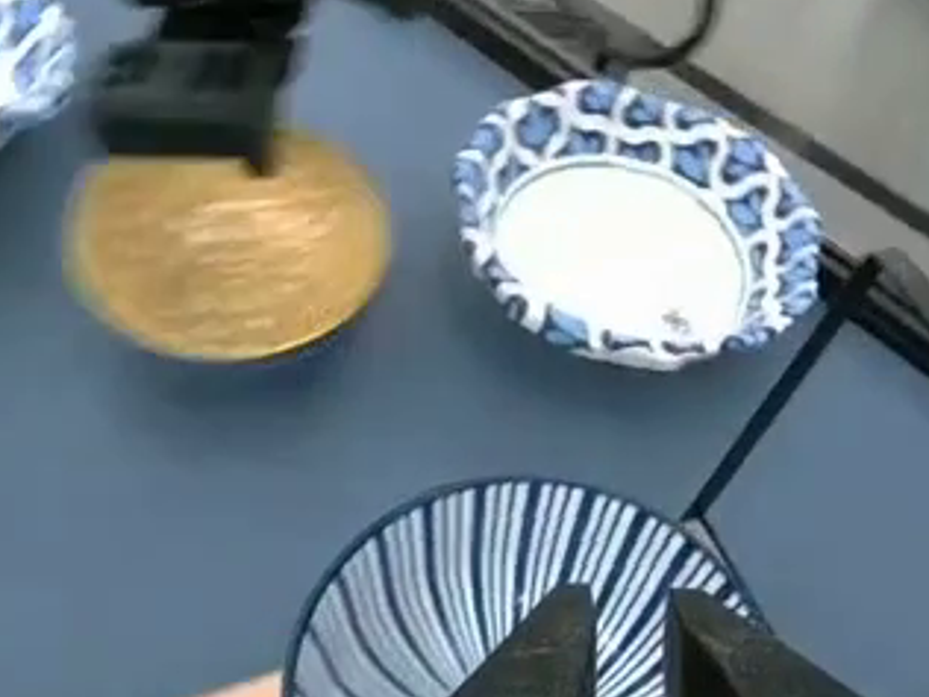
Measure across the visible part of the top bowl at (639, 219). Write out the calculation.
True size: about 17.5 cm
Opposite edges: (454, 175), (814, 284)
Apparent size = sqrt((814 - 454)^2 + (284 - 175)^2) = 376 px
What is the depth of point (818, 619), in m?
0.397
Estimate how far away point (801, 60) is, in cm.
227.1
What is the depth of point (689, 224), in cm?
50.7
